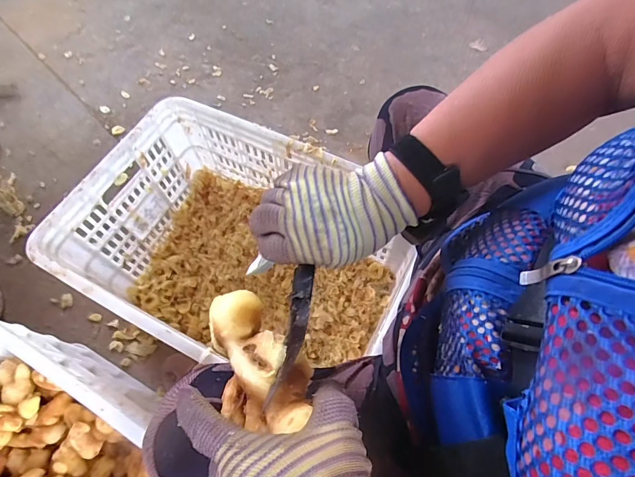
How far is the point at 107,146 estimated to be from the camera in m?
0.955

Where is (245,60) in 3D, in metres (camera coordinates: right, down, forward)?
(-0.211, -0.523, 1.072)

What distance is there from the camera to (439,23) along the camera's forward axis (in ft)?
3.744

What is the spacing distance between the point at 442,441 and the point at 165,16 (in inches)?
54.22

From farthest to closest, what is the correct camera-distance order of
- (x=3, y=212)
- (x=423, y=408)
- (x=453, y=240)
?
(x=3, y=212)
(x=453, y=240)
(x=423, y=408)

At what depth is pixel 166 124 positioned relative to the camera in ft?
2.164

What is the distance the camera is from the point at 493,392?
0.765 feet

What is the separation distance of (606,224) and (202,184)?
741 millimetres

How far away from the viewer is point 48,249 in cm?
53.9

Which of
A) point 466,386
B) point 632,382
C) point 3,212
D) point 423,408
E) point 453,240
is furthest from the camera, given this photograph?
point 3,212

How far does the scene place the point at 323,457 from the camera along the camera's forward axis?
193 millimetres

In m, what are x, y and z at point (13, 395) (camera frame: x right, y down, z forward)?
(-0.452, 0.233, 0.541)

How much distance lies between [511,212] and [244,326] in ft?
0.757

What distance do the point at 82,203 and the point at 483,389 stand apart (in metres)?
0.603

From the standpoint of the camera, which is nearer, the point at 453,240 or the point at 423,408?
the point at 423,408

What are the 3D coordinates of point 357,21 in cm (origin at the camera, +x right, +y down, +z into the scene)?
(12.9, -69.2, 116.2)

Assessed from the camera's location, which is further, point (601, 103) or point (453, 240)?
point (453, 240)

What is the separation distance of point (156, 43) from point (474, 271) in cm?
120.4

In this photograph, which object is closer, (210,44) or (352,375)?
(352,375)

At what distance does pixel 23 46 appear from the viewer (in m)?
1.115

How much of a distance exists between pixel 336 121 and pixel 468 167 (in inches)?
29.65

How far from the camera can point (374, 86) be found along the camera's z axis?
1037 millimetres

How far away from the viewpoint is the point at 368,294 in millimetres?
755
